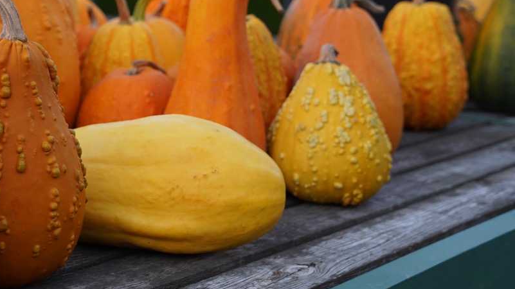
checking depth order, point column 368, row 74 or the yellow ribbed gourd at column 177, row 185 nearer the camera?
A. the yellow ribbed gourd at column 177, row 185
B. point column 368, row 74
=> A
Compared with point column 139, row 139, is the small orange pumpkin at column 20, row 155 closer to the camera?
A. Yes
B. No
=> A
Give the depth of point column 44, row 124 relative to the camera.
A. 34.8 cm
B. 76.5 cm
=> B
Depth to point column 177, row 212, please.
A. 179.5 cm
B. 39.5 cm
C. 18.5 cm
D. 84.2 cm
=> D
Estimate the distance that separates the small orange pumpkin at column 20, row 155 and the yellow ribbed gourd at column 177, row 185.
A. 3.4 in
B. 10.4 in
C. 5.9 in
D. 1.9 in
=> C
